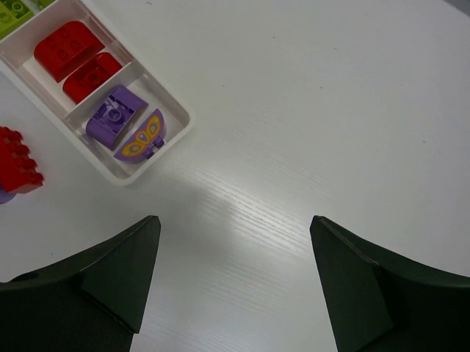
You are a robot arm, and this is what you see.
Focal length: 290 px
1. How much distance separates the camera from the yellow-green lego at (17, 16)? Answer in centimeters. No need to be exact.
Maybe 29 centimeters.
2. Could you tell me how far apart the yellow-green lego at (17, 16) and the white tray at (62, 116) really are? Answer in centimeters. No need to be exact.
12 centimeters or so.
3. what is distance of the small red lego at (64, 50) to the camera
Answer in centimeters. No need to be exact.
Estimated at 28 centimeters.
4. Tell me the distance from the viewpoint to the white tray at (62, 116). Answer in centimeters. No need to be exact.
The camera is 27 centimeters from the white tray at (62, 116).
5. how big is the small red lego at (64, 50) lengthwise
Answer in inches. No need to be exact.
I'd guess 2 inches.
